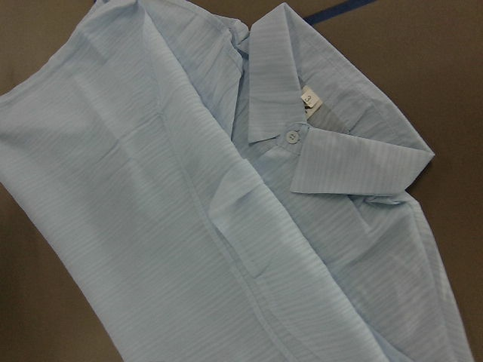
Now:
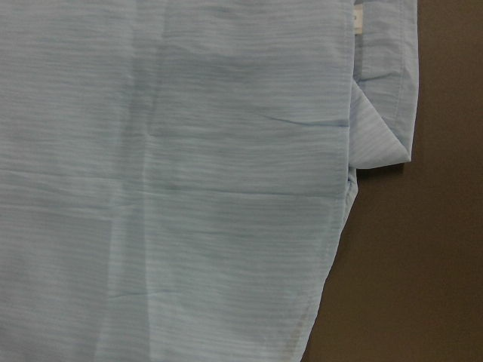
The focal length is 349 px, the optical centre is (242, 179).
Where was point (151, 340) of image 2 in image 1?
out of view
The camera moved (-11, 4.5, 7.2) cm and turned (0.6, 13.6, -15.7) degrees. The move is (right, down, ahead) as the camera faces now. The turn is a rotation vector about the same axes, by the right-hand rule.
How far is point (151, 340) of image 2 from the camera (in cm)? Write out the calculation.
Match in image 1: out of view, so can't triangulate
Depth by eye ≈ 26.5 cm
